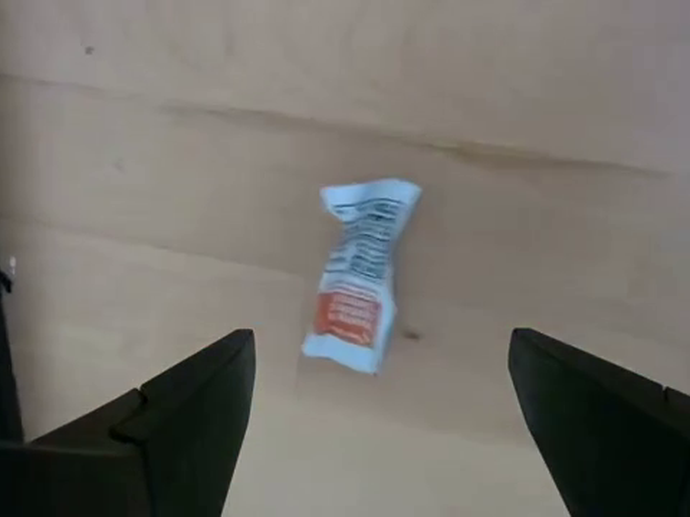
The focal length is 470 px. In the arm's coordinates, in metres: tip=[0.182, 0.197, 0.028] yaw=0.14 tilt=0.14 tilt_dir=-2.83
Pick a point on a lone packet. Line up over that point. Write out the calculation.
Lone packet: at (360, 276)
Going straight down, the gripper lands at: (388, 276)
Offset right in the image ≈ -0.009 m
Offset up in the image ≈ -0.001 m
Image right, in the arm's axes = (cos(yaw), sin(yaw)) = (cos(0.14), sin(0.14)) = (0.990, 0.140)
Image up, in the arm's axes = (-sin(yaw), cos(yaw)) = (-0.140, 0.990)
Move = offset right × image right + offset up × image up = -0.009 × (0.990, 0.140) + (-0.001) × (-0.140, 0.990) = (-0.009, -0.002) m
Goal = tip + move = (0.182, 0.197) + (-0.009, -0.002) = (0.173, 0.195) m
Length of the move = √((-0.009)² + (-0.002)²) = 0.009 m
Lined up before the move (within 0.02 m)? 0.009 < 0.02, so yes
